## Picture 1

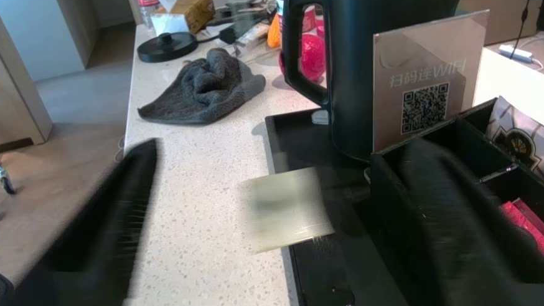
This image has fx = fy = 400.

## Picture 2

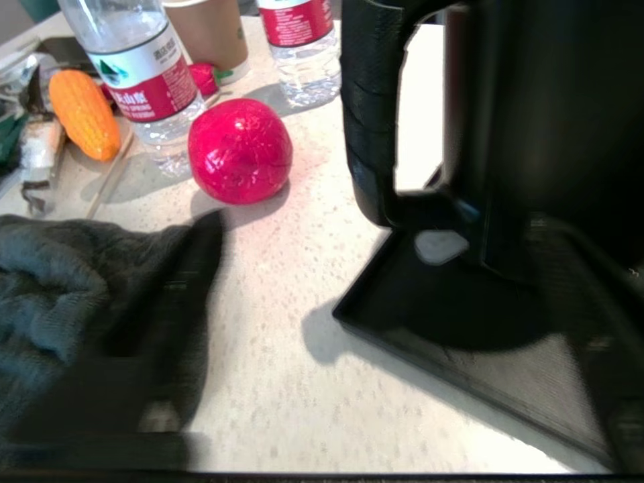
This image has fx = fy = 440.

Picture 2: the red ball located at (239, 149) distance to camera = 322 mm
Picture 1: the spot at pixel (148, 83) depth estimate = 785 mm
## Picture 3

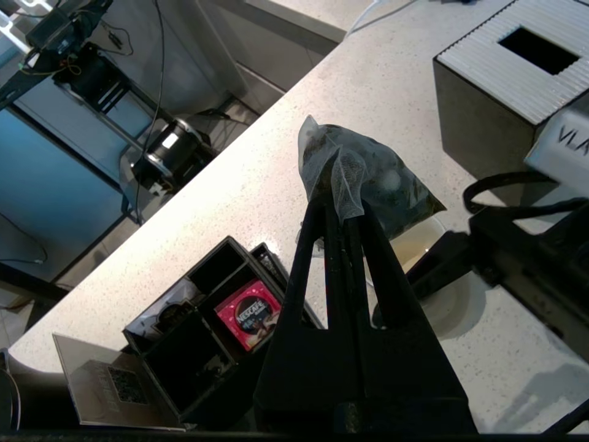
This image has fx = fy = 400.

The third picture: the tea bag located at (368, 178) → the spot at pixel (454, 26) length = 640 mm
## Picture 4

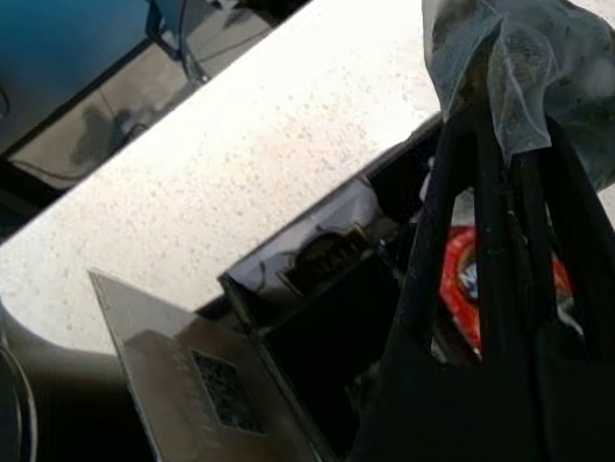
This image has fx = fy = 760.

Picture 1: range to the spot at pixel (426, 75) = 386 mm
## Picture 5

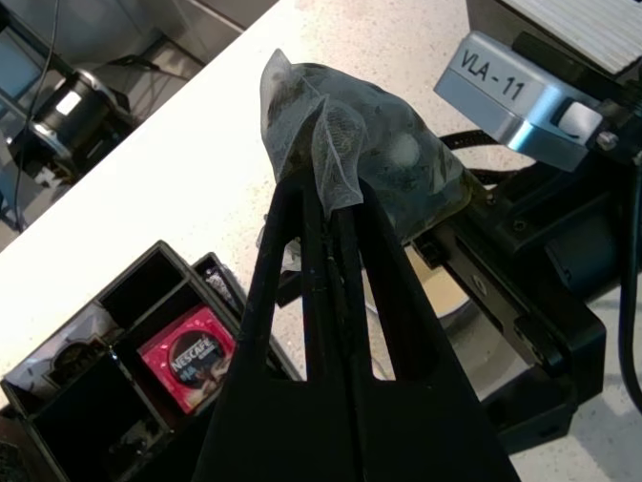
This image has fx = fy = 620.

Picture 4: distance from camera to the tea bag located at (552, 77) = 116 mm
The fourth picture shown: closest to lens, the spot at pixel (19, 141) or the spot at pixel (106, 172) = The spot at pixel (106, 172)
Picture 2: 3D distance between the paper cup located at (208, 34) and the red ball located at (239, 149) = 230 mm
